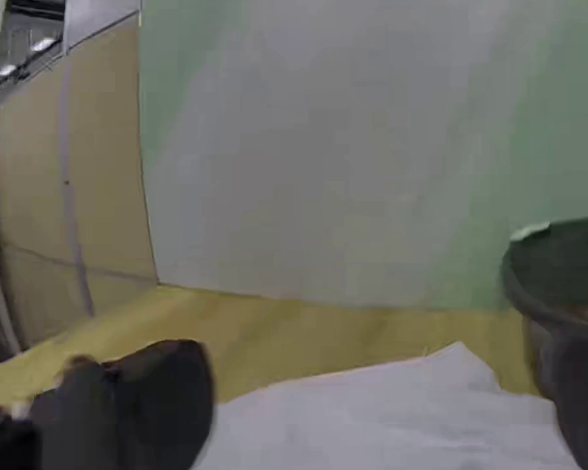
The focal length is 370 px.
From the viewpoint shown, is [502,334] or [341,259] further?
[341,259]

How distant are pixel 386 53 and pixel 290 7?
0.707ft

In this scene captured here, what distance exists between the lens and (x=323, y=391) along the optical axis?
0.443 meters

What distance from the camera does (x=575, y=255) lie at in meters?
0.424

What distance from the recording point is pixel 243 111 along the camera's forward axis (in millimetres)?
692

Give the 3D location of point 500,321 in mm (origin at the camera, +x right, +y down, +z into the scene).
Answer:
(323, 151, 521)

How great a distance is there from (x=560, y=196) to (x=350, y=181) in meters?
0.354

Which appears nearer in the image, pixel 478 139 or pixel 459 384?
pixel 459 384

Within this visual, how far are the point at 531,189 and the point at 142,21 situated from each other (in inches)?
37.33

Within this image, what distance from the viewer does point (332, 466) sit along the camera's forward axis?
319 mm

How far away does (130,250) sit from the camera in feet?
3.137

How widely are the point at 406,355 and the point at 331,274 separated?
0.747ft

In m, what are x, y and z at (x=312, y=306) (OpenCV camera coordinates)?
(0.032, 0.141, 0.716)

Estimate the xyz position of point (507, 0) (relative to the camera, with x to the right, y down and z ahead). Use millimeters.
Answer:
(322, -365, 421)

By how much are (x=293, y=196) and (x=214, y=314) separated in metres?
0.289

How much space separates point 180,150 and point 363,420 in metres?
0.651

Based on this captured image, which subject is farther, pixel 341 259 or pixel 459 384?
pixel 341 259

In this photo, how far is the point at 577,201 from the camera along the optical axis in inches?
17.67

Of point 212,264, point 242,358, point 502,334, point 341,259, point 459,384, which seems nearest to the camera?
point 459,384

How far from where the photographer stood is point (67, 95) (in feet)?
3.312

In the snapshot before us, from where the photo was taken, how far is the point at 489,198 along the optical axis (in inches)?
20.44

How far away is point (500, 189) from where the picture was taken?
0.507 meters

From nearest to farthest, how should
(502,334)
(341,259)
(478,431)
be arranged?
(478,431) < (502,334) < (341,259)
